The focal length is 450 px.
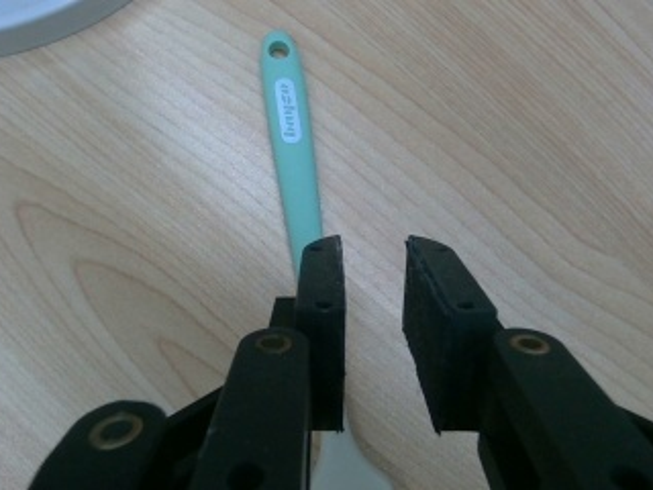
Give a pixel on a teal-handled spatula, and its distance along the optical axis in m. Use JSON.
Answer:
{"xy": [292, 131], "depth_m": 0.156}

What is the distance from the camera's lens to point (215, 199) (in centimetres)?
15.7

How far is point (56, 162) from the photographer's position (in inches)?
6.12

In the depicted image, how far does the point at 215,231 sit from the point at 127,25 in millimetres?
85

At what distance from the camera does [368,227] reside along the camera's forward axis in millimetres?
159

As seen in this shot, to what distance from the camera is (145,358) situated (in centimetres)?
14.8

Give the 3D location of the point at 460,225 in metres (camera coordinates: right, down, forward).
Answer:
(0.049, -0.007, 0.162)

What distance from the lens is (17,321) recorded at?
14.7 centimetres

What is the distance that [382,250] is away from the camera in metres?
0.158

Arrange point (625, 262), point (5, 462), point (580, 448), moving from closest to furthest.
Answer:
point (580, 448), point (5, 462), point (625, 262)

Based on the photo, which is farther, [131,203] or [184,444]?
[131,203]

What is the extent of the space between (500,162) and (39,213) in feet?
0.544

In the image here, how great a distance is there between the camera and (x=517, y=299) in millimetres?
159

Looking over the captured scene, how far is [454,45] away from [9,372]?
0.644ft

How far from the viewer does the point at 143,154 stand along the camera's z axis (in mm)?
158

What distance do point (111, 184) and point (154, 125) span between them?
2.6 centimetres

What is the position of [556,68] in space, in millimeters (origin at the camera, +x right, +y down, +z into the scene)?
(92, -71, 174)
